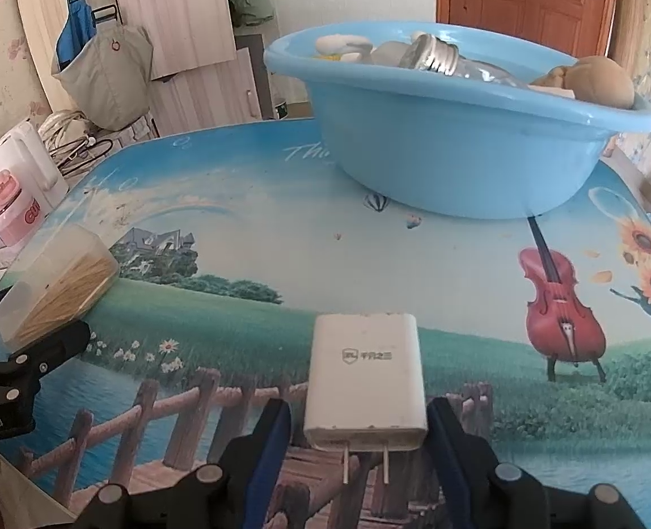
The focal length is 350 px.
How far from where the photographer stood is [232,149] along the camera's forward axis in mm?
291

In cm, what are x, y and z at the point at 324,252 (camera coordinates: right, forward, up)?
(0.0, 18.2, 0.7)

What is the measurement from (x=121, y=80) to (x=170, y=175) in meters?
0.734

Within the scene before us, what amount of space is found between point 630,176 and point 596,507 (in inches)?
70.40

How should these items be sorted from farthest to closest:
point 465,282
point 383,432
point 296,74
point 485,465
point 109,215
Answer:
point 109,215 → point 465,282 → point 296,74 → point 383,432 → point 485,465

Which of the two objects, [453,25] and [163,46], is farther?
[163,46]

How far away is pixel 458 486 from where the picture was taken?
0.065 meters

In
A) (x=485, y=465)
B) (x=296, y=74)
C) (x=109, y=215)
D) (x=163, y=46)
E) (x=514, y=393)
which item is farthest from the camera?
(x=163, y=46)

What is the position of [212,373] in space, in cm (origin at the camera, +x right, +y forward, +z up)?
(-4.9, 13.8, -4.5)

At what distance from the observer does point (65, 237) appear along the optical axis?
0.816 ft

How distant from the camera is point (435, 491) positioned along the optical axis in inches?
3.72

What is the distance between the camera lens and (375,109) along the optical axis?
138mm

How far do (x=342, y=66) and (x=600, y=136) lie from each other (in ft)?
0.403

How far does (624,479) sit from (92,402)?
0.240m

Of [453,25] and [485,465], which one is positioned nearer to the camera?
[485,465]

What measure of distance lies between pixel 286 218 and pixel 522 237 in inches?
5.44

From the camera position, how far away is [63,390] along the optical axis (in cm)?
13.9

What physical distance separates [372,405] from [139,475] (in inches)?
3.96

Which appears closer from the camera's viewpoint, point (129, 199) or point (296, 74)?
point (296, 74)

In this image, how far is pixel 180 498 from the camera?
6.0 cm

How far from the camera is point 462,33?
254mm

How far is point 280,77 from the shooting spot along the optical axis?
1438 millimetres

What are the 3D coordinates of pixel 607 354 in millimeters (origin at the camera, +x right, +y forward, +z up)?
(130, 119, -37)
